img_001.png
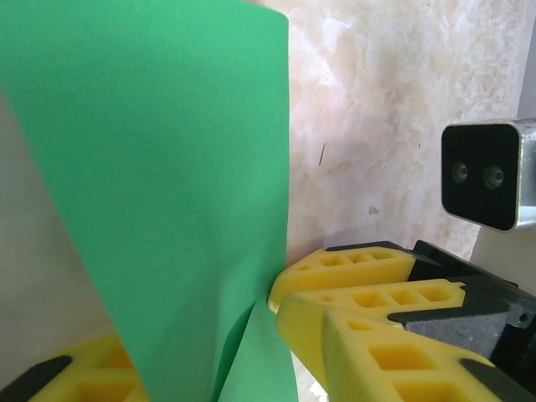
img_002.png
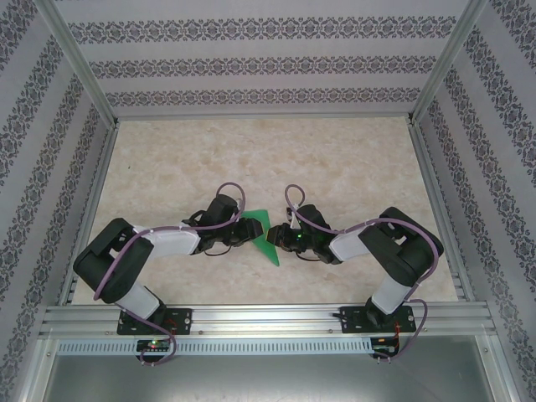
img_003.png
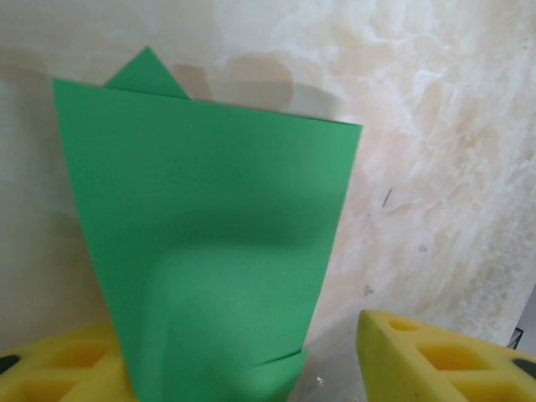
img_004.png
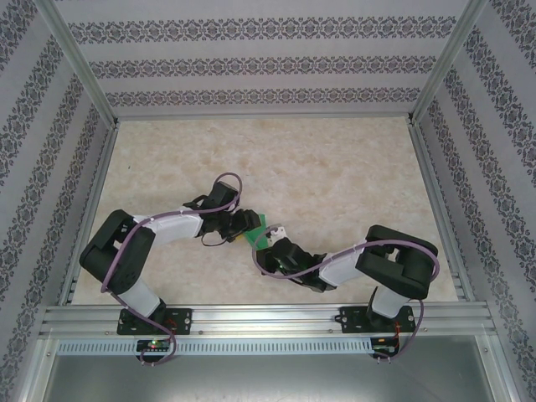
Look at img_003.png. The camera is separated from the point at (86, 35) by 2.6 in.
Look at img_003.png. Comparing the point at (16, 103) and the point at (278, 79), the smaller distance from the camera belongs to the point at (16, 103).
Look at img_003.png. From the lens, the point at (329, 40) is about 4.2 in away.
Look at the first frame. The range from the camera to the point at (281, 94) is 5.0 in.
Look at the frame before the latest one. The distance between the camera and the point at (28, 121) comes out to 2.6 in.
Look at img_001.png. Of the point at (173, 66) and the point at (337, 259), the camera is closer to the point at (173, 66).
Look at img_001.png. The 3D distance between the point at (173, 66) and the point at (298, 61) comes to 2.6 in.
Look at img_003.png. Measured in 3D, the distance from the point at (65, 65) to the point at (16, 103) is 0.5 in.
